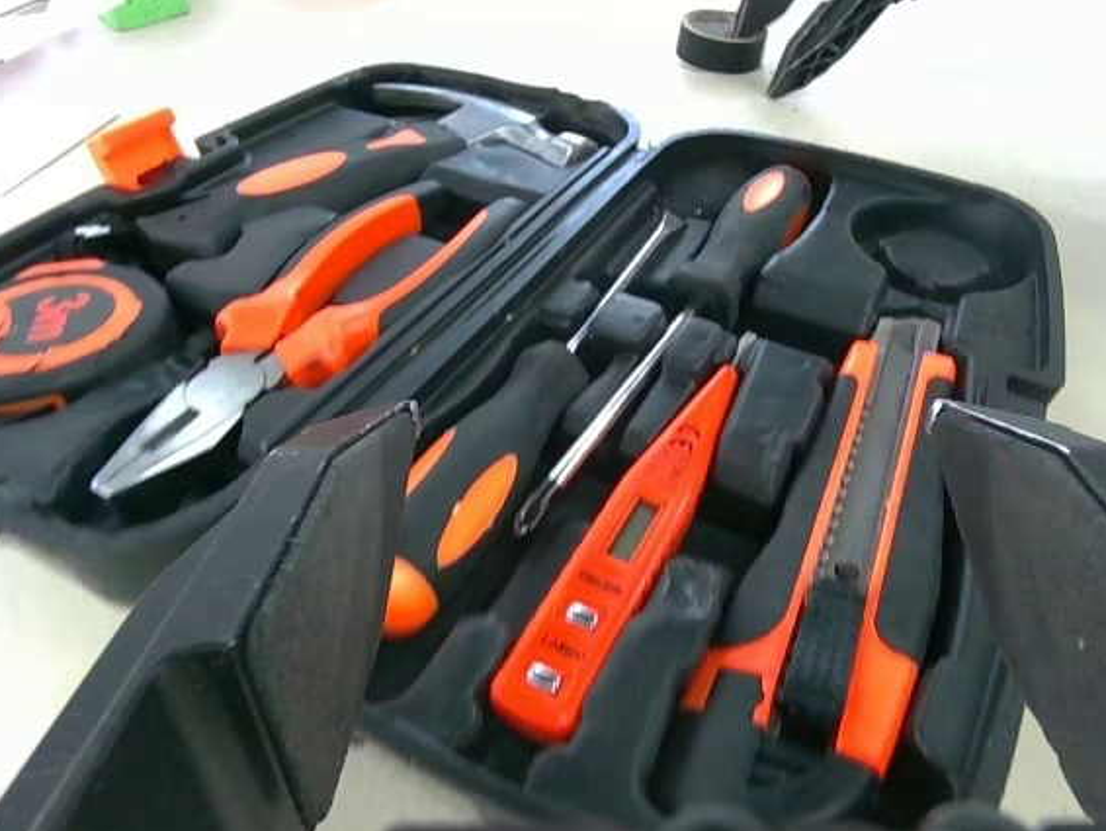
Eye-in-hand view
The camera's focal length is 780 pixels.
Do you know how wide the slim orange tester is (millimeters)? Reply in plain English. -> Best guess: 18 mm.
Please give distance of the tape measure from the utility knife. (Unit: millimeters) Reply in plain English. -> roughly 221 mm
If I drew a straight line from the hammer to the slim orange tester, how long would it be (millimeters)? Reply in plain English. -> Approximately 223 mm.
